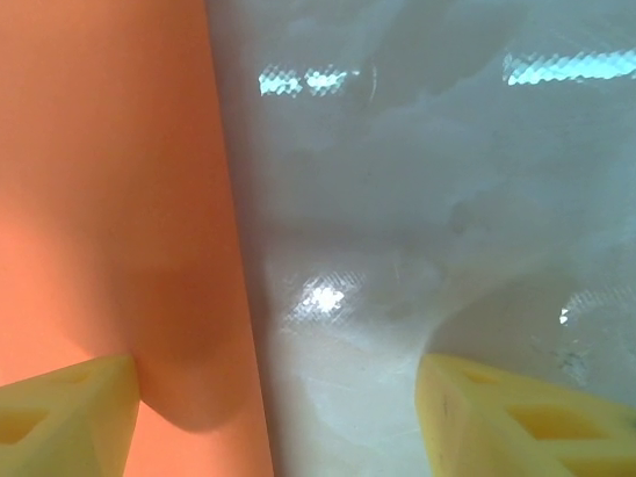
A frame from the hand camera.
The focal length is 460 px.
Would a move to the left bring the gripper in line with the paper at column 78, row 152? Reply YES or NO.
Answer: YES.
Along the approach vector, what's the offset from the TCP to the paper?
Answer: 1.9 centimetres.
